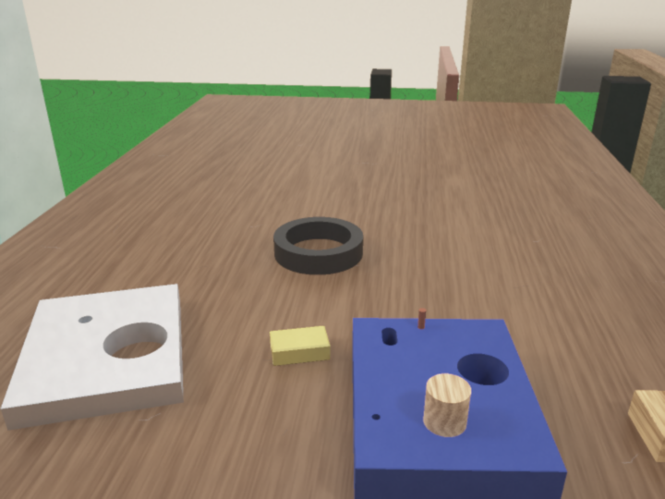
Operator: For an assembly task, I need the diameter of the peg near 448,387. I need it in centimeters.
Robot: roughly 3 cm
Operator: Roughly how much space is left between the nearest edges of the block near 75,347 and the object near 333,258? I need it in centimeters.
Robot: roughly 12 cm
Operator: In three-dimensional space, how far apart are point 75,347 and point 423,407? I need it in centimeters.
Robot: roughly 29 cm
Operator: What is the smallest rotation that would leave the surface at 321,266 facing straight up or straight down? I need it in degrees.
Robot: roughly 90°
